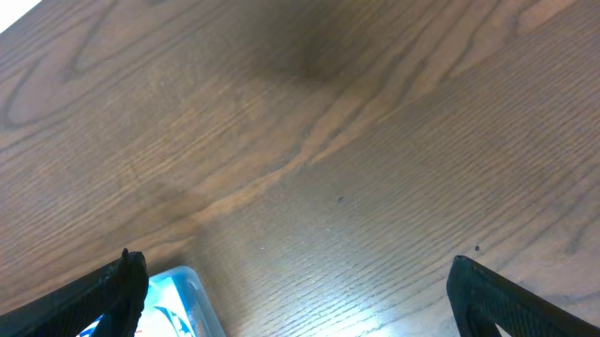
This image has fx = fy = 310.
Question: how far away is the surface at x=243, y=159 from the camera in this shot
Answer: Depth: 31.1 centimeters.

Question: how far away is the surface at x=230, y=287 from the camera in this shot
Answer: Depth: 30.7 centimeters.

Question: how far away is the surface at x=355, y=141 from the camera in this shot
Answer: Depth: 29.1 centimeters.

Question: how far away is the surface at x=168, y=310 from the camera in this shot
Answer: Depth: 28.0 centimeters.

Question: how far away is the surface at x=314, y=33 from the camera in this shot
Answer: Depth: 30.4 centimeters.

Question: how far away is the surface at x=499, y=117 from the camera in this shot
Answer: Depth: 26.9 centimeters.

